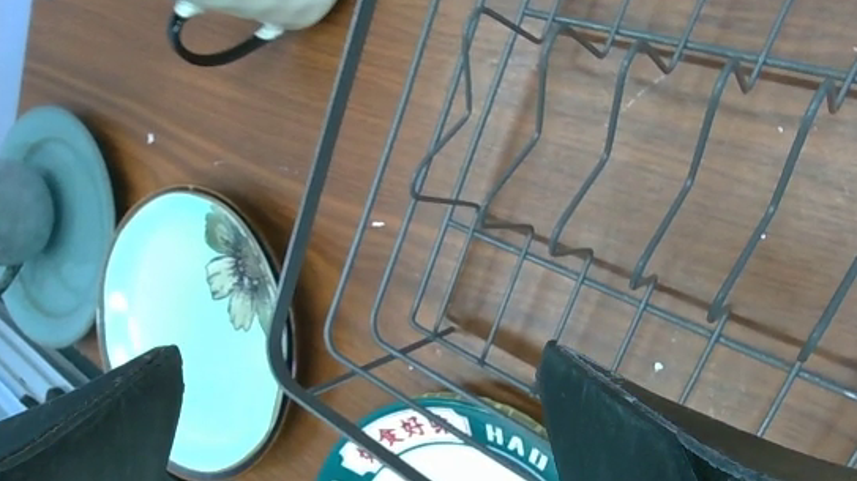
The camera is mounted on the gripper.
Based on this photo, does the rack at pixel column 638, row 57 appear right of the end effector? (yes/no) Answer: yes
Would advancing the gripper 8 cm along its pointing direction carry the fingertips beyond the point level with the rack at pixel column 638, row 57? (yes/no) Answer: no
